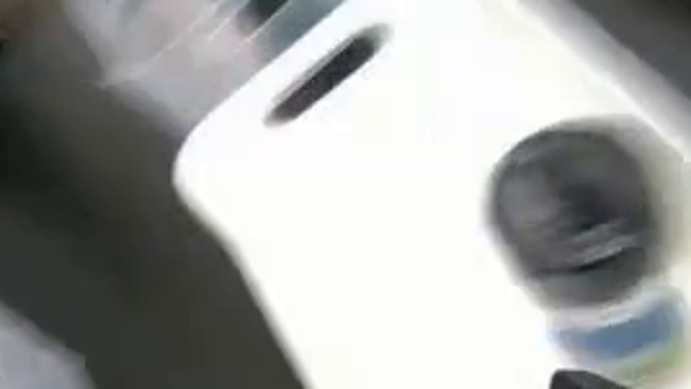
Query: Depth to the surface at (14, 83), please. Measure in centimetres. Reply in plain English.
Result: That's 57.9 centimeters.
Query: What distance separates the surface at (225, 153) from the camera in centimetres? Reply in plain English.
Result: Approximately 33.6 centimeters.
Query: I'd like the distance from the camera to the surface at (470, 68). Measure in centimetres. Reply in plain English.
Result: About 36.9 centimeters.
